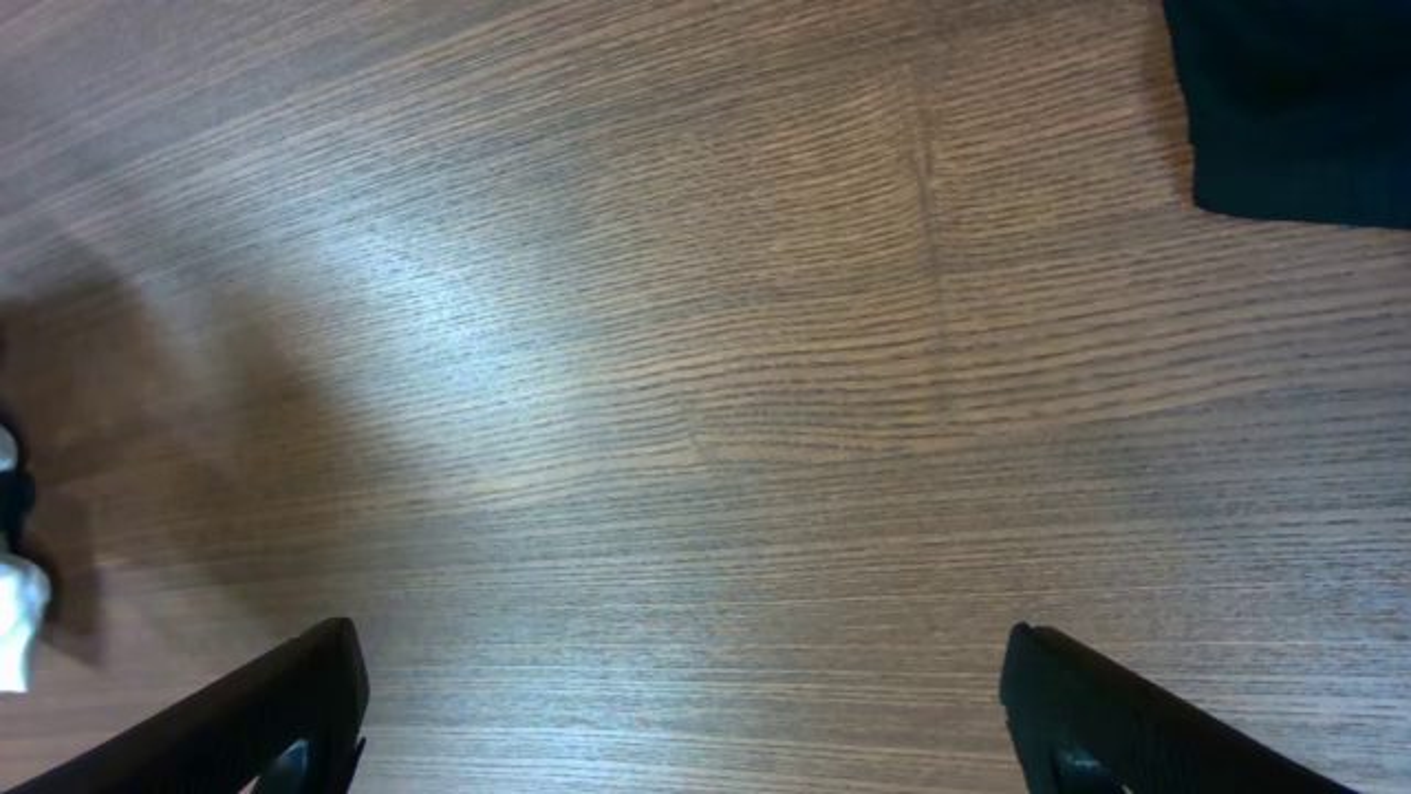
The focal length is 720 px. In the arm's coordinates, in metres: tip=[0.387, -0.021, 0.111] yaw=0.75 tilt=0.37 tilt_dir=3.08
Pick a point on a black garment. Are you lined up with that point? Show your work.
Black garment: pixel (1290, 65)
Going straight down, the gripper lands at: (807, 449)
Gap right in the picture ≈ 0.106 m
Gap up in the picture ≈ 0.098 m
Picture right, in the arm's axes = (cos(yaw), sin(yaw)) = (cos(0.75), sin(0.75)) = (0.732, 0.682)
Picture up, in the arm's axes = (-sin(yaw), cos(yaw)) = (-0.682, 0.732)
Move = gap right * picture right + gap up * picture up = 0.106 * (0.732, 0.682) + 0.098 * (-0.682, 0.732) = (0.011, 0.144) m
Target = tip + move = (0.387, -0.021) + (0.011, 0.144) = (0.398, 0.123) m
Distance to move = sqrt(0.011^2 + 0.144^2) = 0.144 m
Lined up (within 0.02 m)? 0.144 >= 0.02, so no
